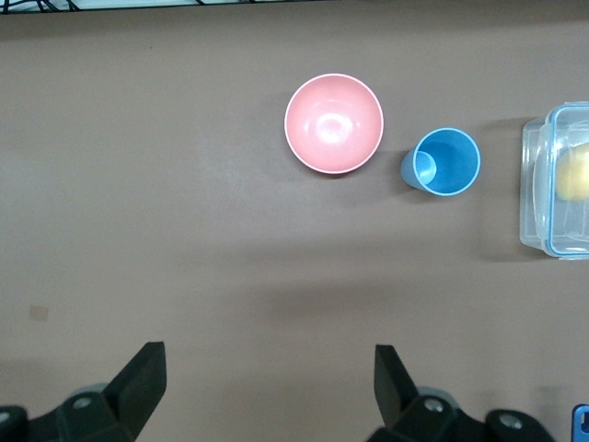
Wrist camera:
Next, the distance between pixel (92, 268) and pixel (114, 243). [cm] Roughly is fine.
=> around 5cm
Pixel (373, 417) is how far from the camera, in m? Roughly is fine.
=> around 0.57m
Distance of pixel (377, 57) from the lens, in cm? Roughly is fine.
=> around 53cm
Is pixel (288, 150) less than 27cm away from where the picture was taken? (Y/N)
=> N
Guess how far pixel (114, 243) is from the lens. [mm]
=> around 550mm
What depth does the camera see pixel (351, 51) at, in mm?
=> around 528mm
